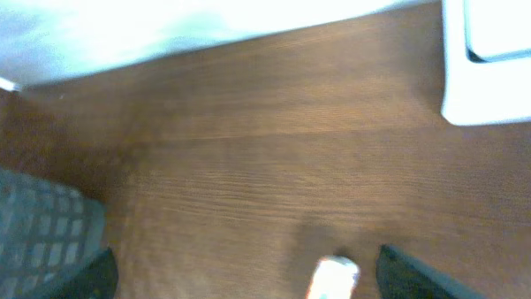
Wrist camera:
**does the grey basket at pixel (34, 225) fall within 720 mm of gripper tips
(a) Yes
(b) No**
a

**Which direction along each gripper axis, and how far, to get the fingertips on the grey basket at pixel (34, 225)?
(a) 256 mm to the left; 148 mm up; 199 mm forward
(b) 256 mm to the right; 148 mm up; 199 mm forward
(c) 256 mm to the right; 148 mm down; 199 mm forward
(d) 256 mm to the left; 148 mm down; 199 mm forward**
d

